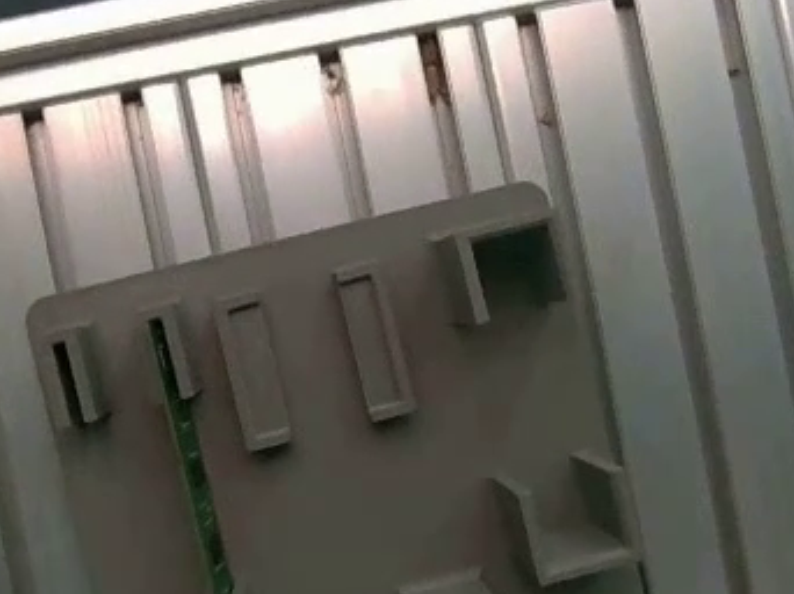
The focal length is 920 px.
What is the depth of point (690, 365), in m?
0.365
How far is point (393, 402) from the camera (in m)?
0.345
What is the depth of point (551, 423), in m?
0.355
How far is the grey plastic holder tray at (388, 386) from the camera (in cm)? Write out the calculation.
Actual size ≈ 20.5 cm
Edge pixels: (94, 576), (611, 452)
Size in the image = √((611 - 94)² + (576 - 452)²) = 532 px
Distance from the camera = focal length · actual size / size in the image = 920 · 20.5 / 532 = 35.5 cm
